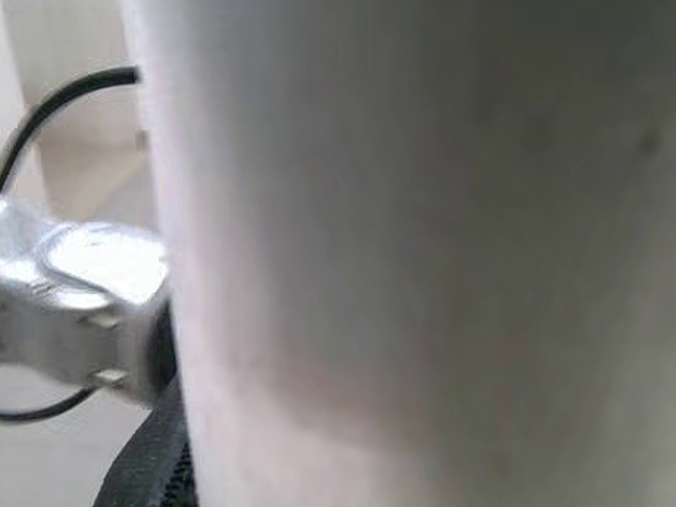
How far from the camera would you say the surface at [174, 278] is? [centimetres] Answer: Around 6.5 centimetres
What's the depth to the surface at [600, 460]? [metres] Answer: Around 0.056 metres
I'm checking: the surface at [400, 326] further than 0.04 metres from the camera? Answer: Yes
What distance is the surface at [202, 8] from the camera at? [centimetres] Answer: Around 4.9 centimetres
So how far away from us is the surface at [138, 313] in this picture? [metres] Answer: Around 0.203 metres
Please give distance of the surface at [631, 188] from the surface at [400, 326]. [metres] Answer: Around 0.021 metres
